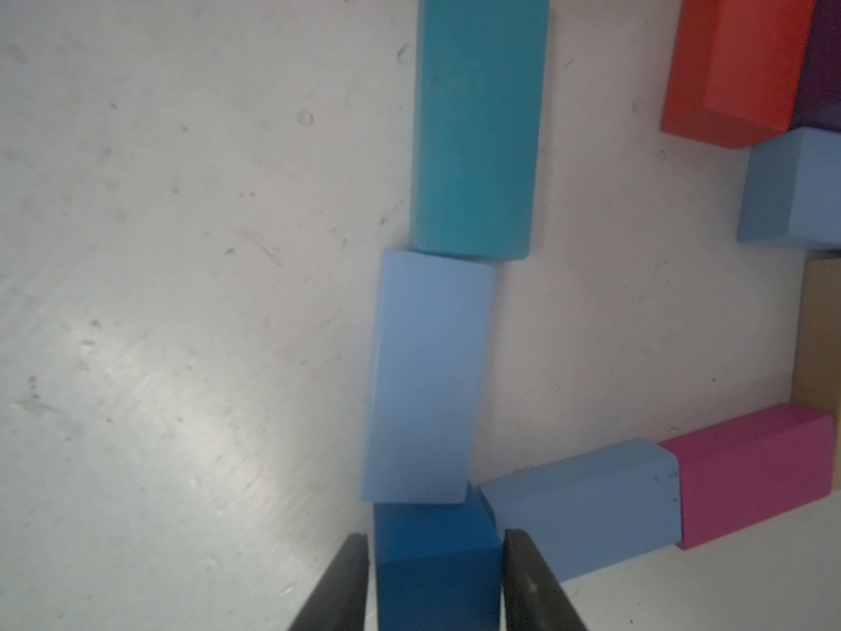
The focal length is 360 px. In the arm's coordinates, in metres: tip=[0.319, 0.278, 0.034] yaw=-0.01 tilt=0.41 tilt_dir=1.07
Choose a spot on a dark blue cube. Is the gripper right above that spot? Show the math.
Dark blue cube: pixel (432, 568)
Going straight down, the gripper lands at: (413, 540)
Gap right in the picture ≈ 0.000 m
Gap up in the picture ≈ 0.005 m (measured parallel to the ground, though from here the point appears below the landing spot)
Picture right, in the arm's axes = (cos(yaw), sin(yaw)) = (cos(-0.01), sin(-0.01)) = (1.000, -0.010)
Picture up, in the arm's axes = (-sin(yaw), cos(yaw)) = (0.010, 1.000)
Move = gap right · picture right + gap up · picture up = 0.000 · (1.000, -0.010) + 0.005 · (0.010, 1.000) = (0.000, 0.005) m
New position = tip + move = (0.319, 0.278) + (0.000, 0.005) = (0.319, 0.283) m
Distance to move = √(0.000² + 0.005²) = 0.005 m
Lined up (within 0.02 m)? 0.005 < 0.02, so yes
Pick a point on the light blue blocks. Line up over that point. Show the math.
Light blue blocks: pixel (425, 377)
Going straight down, the gripper lands at: (413, 540)
Gap right in the picture ≈ 0.002 m
Gap up in the picture ≈ 0.041 m
Picture right, in the arm's axes = (cos(yaw), sin(yaw)) = (cos(-0.01), sin(-0.01)) = (1.000, -0.010)
Picture up, in the arm's axes = (-sin(yaw), cos(yaw)) = (0.010, 1.000)
Move = gap right · picture right + gap up · picture up = 0.002 · (1.000, -0.010) + 0.041 · (0.010, 1.000) = (0.002, 0.041) m
New position = tip + move = (0.319, 0.278) + (0.002, 0.041) = (0.321, 0.319) m
Distance to move = √(0.002² + 0.041²) = 0.041 m
Already lined up (within 0.02 m)? 0.041 ≥ 0.02, so no
